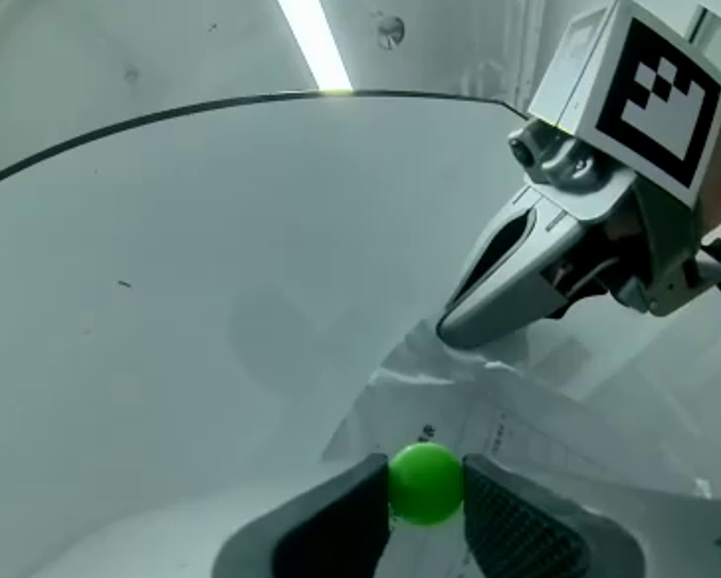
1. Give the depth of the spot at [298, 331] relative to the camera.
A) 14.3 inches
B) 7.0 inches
B) 7.0 inches
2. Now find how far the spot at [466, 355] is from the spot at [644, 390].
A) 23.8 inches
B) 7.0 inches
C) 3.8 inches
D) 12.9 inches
B) 7.0 inches
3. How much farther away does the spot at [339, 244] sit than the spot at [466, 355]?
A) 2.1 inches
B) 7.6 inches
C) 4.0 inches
A) 2.1 inches
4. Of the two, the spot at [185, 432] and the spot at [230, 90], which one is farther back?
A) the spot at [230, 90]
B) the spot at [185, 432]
A) the spot at [230, 90]
